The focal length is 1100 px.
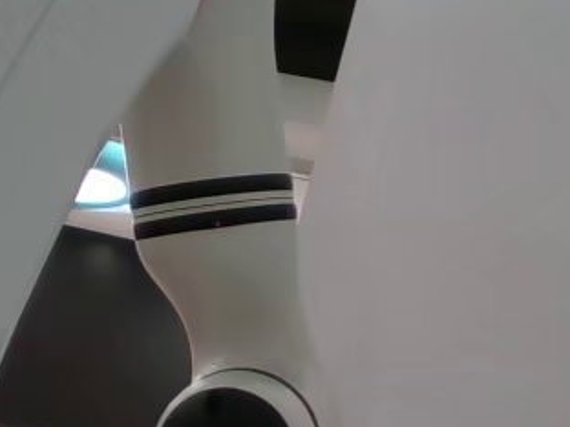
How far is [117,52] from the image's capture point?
0.385 metres

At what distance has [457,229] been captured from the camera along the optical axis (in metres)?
0.799

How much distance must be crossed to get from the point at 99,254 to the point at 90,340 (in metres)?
0.407

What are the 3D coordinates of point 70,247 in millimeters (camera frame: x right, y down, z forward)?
(-1015, 163, 5334)

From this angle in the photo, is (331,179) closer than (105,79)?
No

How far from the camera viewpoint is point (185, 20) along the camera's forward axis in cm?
43.8

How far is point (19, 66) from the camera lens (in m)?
0.331

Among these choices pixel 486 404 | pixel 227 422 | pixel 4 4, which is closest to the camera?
pixel 4 4

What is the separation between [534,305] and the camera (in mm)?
768

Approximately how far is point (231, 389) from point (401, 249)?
0.399 m

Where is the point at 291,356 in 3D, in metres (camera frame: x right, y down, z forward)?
(0.003, 0.061, 0.464)

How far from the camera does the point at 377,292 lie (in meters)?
0.799

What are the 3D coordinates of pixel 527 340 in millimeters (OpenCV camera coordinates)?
(170, 89, 763)

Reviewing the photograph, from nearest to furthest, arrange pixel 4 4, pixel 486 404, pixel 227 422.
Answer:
1. pixel 4 4
2. pixel 227 422
3. pixel 486 404

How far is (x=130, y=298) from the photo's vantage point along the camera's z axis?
205.89 inches

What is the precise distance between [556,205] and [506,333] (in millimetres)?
101

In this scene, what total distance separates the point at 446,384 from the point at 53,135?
472 millimetres

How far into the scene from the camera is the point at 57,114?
36.0 cm

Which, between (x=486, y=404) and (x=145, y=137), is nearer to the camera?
(x=145, y=137)

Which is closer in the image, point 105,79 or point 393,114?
point 105,79

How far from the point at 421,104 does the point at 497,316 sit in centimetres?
17.7

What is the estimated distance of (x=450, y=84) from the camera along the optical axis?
2.765 ft
